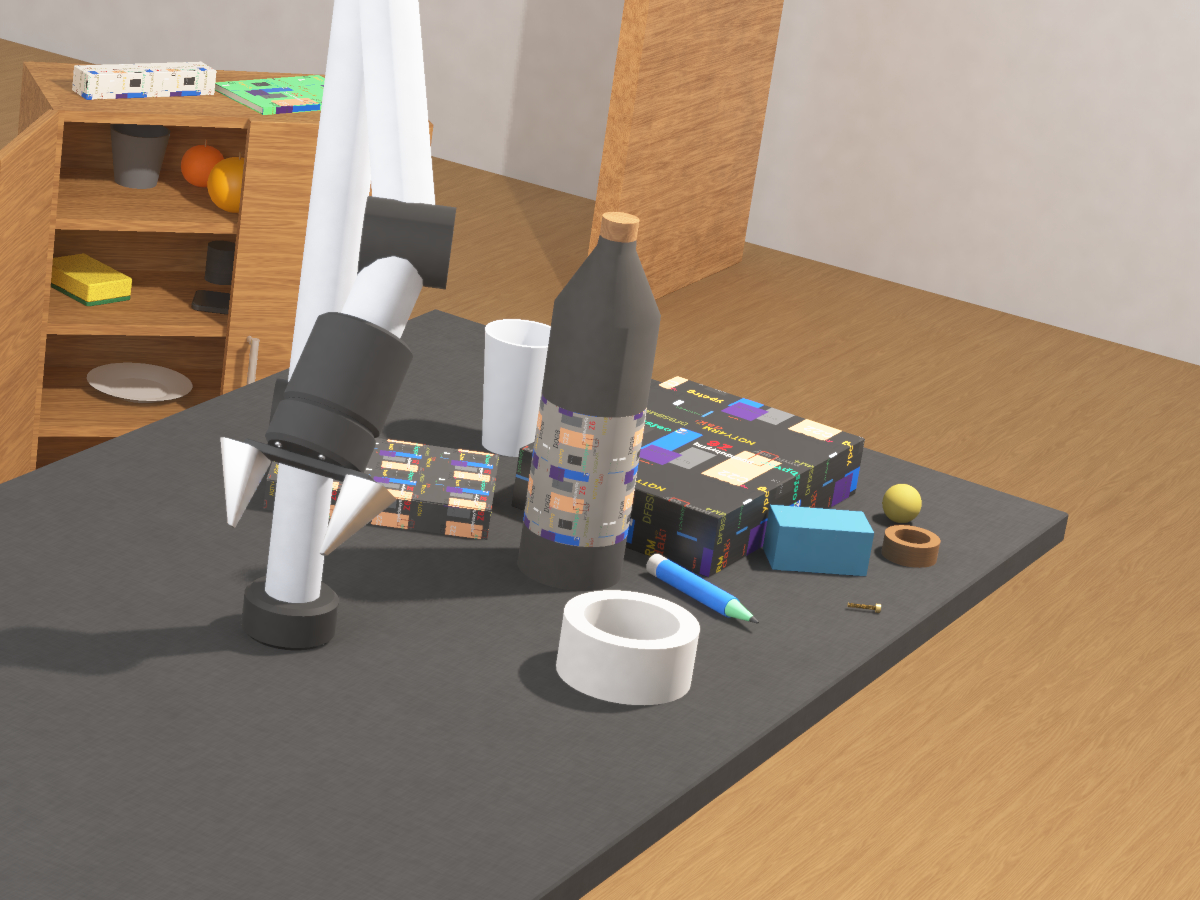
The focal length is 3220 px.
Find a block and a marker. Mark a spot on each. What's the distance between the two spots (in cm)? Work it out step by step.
Block: at (818, 540), depth ≈ 276.2 cm
Marker: at (697, 588), depth ≈ 267.2 cm
Difference in the image plane ≈ 11.3 cm
Depth difference = 276.2 - 267.2 = 9.0 cm
Straight-line distance = √(difference in the image plane² + depth difference²) = √(11.3² + 9.0²) = 14.4 cm
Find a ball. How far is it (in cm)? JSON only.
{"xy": [901, 503], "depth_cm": 288.9}
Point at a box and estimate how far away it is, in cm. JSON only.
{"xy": [722, 474], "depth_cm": 280.5}
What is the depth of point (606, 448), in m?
2.623
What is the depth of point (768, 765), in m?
4.389
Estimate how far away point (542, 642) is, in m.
2.561
